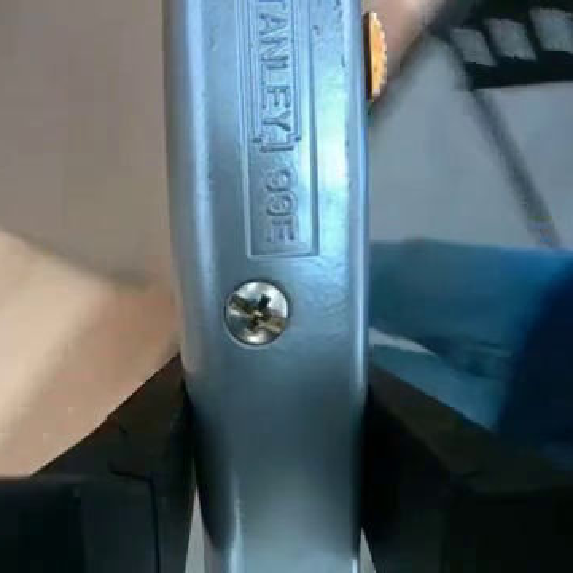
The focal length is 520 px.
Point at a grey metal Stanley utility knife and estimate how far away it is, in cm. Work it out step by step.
Location: (265, 102)
Edges: (181, 287), (365, 284)
Size in the image = √((365 - 181)² + (287 - 284)²) = 184 px
Actual size ≈ 2.7 cm
Distance = focal length × actual size / size in the image = 520 × 2.7 / 184 = 7.6 cm
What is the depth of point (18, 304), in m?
0.223
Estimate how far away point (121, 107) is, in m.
0.228
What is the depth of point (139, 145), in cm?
23.6
